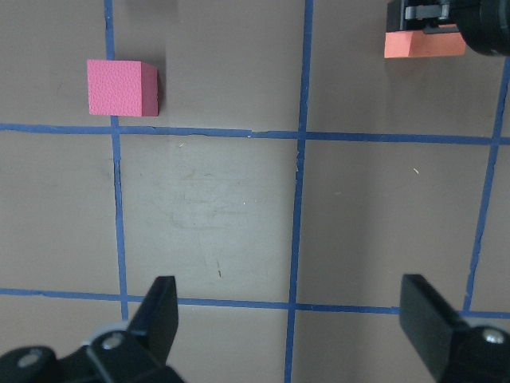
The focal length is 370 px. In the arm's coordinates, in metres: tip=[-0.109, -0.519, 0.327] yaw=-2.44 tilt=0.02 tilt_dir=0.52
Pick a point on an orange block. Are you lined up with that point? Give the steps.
Orange block: pixel (404, 43)
Going straight down, the gripper lands at: (282, 169)
Gap right in the picture: about 0.131 m
Gap up in the picture: about 0.141 m
Picture right, in the arm's axes = (cos(yaw), sin(yaw)) = (cos(-2.44), sin(-2.44)) = (-0.764, -0.645)
Picture up, in the arm's axes = (-sin(yaw), cos(yaw)) = (0.645, -0.764)
Move = gap right * picture right + gap up * picture up = 0.131 * (-0.764, -0.645) + 0.141 * (0.645, -0.764) = (-0.009, -0.192) m
New position = tip + move = (-0.109, -0.519) + (-0.009, -0.192) = (-0.118, -0.711) m
Length of the move = sqrt((-0.009)^2 + (-0.192)^2) = 0.192 m
Lined up (within 0.02 m)? 0.192 >= 0.02, so no
